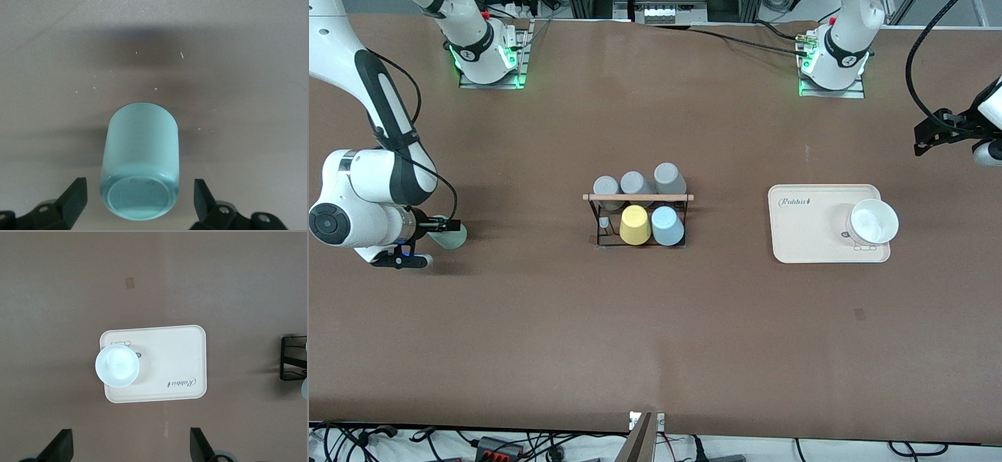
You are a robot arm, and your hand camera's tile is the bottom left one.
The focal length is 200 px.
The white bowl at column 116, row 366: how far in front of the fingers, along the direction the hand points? approx. 0.412m
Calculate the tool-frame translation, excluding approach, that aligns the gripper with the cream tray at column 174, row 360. 0.097m right, 0.014m up
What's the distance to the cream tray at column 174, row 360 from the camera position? approx. 0.585m
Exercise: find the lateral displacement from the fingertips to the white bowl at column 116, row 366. 0.071m left
